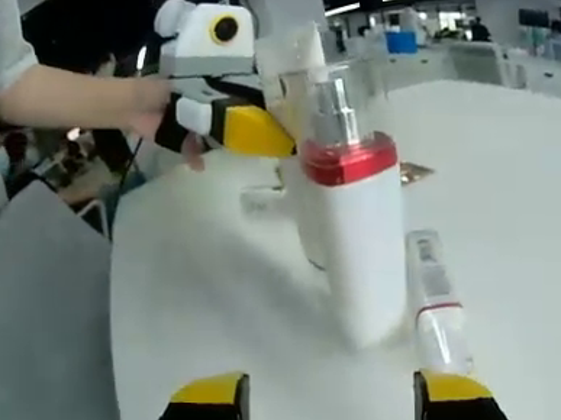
The surface at (321,171) is how far from the camera? Give it in cm.
=> 12.5
The surface at (121,245) is how far from the camera? Give it in cm.
=> 43.5
The surface at (302,93) is how far from the camera? Give it in cm.
=> 14.8
The surface at (87,335) is how far from the camera? Give it in cm.
=> 26.3
The surface at (453,61) is how far from the camera? Give it in cm.
=> 168.5
The surface at (554,67) is how far from the camera? Give it in cm.
=> 136.8
Give an estimate of the distance between the surface at (453,61) and the surface at (242,326). Give it in cm.
=> 218.4
what is distance of the surface at (242,326) to the camera
Give it in cm.
=> 22.8
